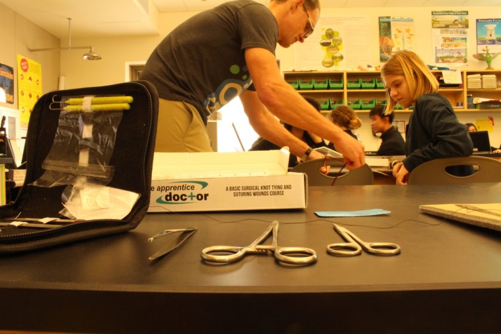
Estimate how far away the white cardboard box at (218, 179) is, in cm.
61.6
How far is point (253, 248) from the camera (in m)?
0.315
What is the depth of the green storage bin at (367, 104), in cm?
428.1
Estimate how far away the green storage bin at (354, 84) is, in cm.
427.3
